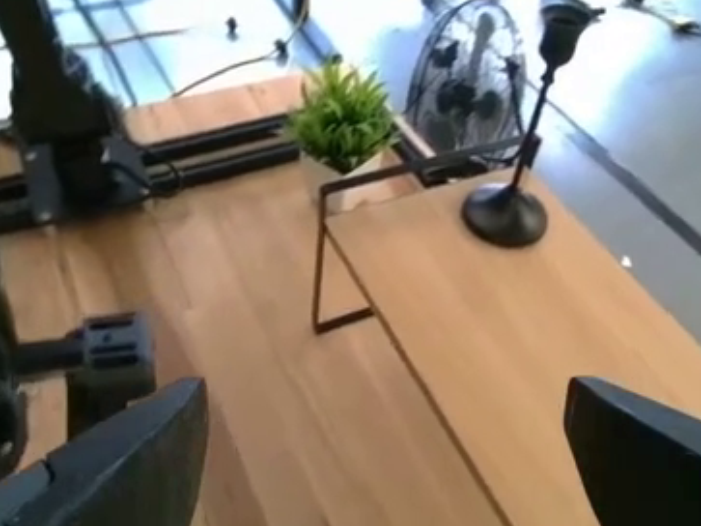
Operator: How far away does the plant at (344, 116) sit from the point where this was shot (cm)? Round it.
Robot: Approximately 63 cm
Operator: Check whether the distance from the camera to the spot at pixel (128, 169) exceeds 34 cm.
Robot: Yes
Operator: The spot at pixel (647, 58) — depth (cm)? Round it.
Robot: Approximately 282 cm
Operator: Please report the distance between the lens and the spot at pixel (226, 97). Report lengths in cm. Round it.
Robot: Approximately 86 cm
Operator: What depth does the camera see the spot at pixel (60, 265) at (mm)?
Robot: Approximately 639 mm
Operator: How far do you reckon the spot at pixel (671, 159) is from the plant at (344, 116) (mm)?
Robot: Approximately 2066 mm
